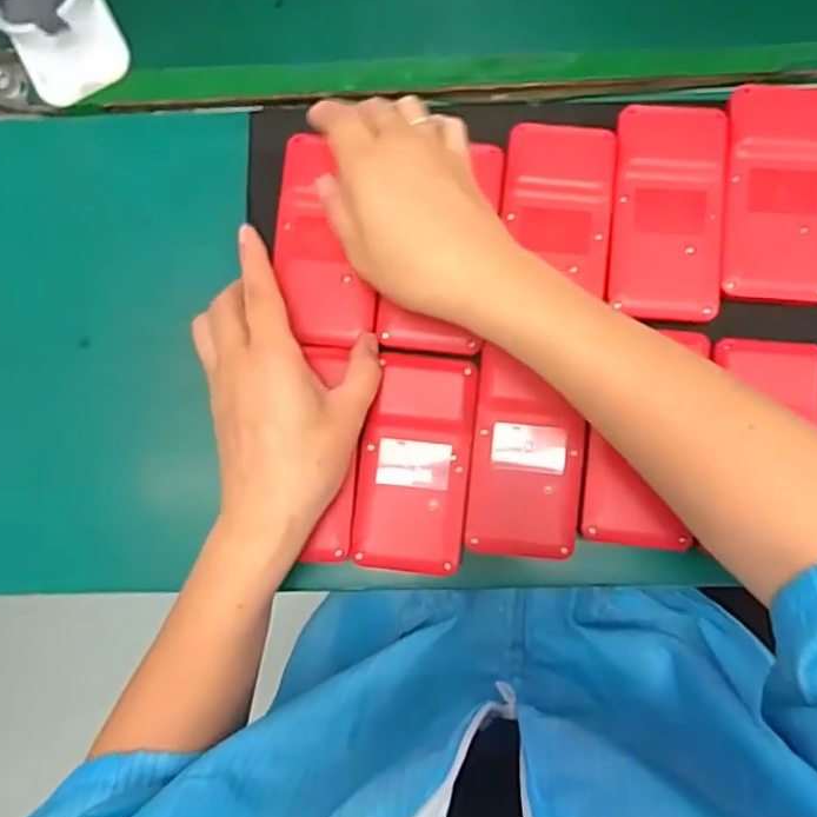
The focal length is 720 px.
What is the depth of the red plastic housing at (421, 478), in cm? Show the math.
Edge pixels: (422, 355), (402, 572)
Physical size ≈ 12.1 cm
Size in pixels = √((422 - 402)² + (572 - 355)²) = 218 px
Distance from the camera = focal length · physical size / size in pixels = 720 · 12.1 / 218 = 40.0 cm
